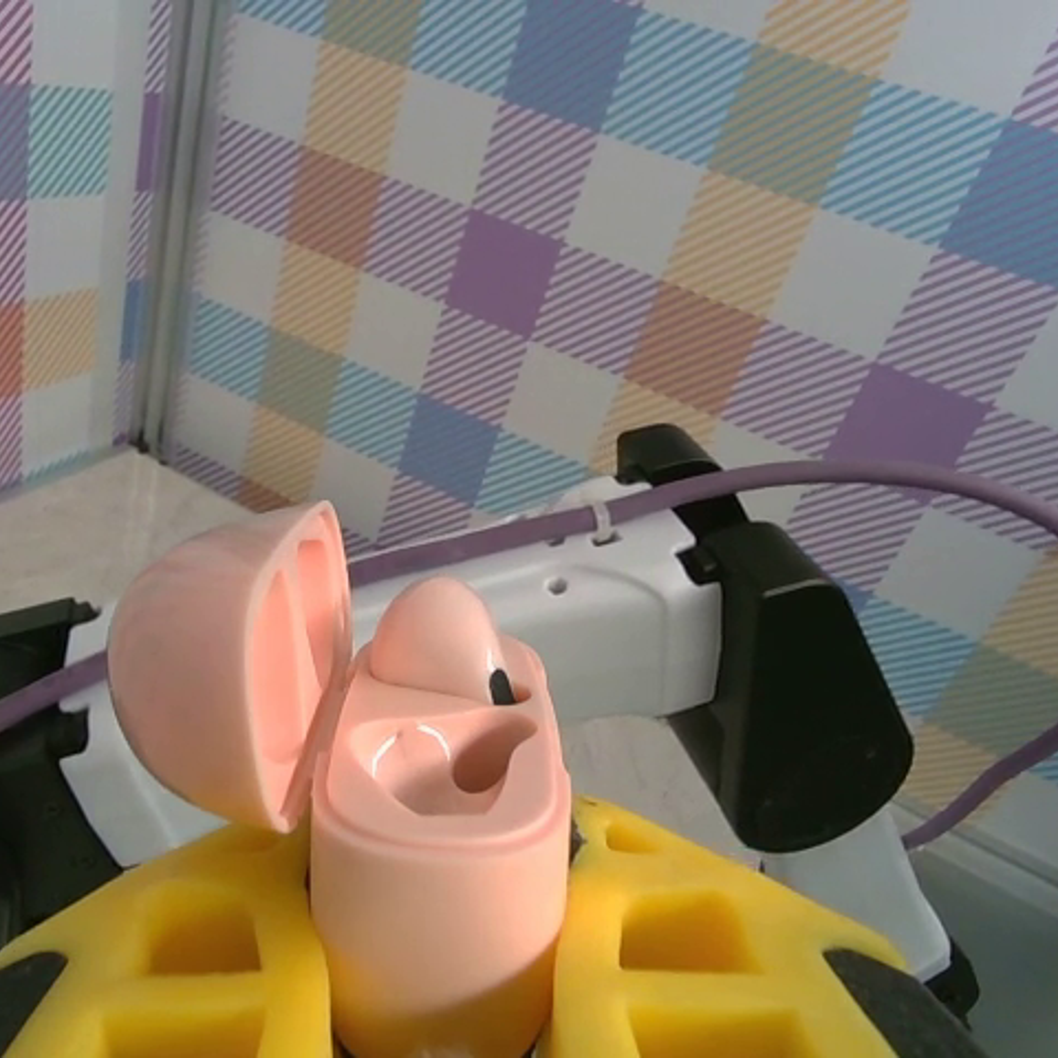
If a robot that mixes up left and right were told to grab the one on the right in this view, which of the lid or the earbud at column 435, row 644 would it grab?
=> the lid
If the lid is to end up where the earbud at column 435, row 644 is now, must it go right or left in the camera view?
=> right
